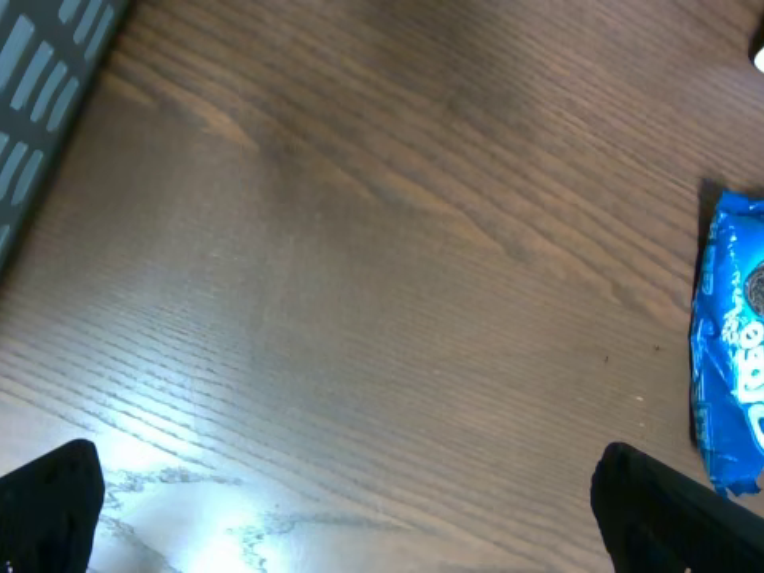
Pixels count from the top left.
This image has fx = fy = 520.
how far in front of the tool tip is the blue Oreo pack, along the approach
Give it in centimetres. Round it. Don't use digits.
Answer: Twenty-two centimetres
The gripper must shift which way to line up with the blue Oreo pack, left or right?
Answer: Right
